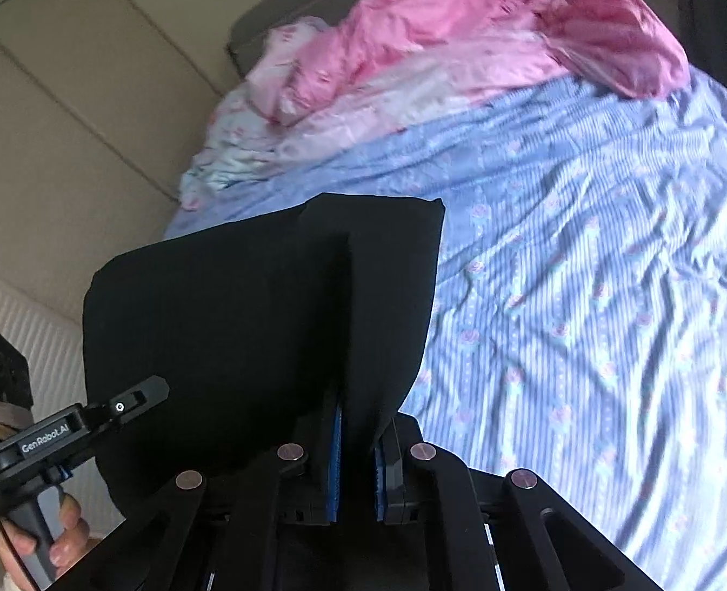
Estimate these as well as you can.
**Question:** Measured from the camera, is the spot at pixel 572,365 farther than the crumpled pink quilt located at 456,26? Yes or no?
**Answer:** no

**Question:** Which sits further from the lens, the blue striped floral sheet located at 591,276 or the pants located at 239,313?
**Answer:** the blue striped floral sheet

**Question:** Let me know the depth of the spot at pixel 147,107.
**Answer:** 139.2 centimeters

